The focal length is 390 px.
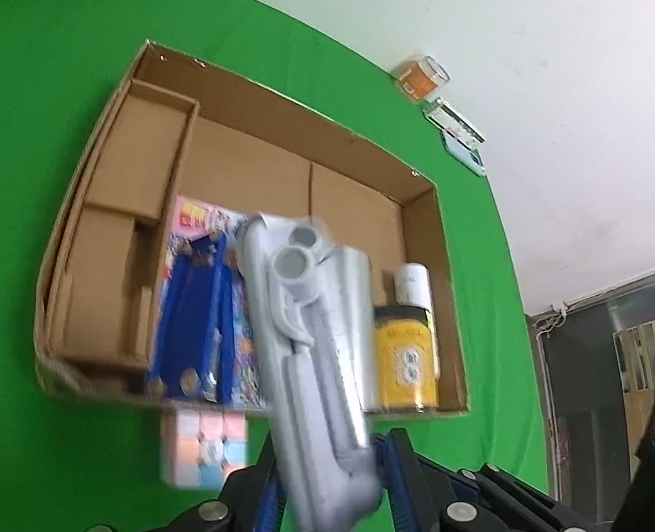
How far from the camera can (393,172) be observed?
20.15 inches

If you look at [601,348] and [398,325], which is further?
[601,348]

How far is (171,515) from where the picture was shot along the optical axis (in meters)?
0.24

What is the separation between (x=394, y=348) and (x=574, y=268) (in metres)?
1.82

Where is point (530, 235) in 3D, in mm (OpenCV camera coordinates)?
(833, -155, 1446)

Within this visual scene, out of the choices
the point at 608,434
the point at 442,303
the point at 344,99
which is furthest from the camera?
the point at 608,434

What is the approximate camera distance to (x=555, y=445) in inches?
80.26

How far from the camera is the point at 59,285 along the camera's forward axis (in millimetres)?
214

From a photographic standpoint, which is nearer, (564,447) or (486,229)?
(486,229)

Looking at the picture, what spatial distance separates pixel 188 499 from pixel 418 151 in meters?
0.69

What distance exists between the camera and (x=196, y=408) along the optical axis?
9.52 inches

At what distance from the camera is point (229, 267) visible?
11.26 inches

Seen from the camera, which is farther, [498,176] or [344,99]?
[498,176]

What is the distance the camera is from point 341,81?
65.6 centimetres

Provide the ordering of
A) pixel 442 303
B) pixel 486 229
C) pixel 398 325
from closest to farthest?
pixel 398 325, pixel 442 303, pixel 486 229

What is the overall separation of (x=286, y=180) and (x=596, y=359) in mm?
2421

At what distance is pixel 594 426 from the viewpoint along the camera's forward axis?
1.86m

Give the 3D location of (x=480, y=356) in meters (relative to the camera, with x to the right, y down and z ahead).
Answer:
(0.249, 0.141, 0.581)

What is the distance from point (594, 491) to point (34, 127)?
2881 mm

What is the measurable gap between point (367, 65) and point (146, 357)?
2.482 feet

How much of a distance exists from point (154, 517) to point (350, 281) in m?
0.26

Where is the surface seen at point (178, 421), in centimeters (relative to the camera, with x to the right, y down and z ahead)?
(-10.3, 10.3, 23.5)

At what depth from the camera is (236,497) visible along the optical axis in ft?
0.23
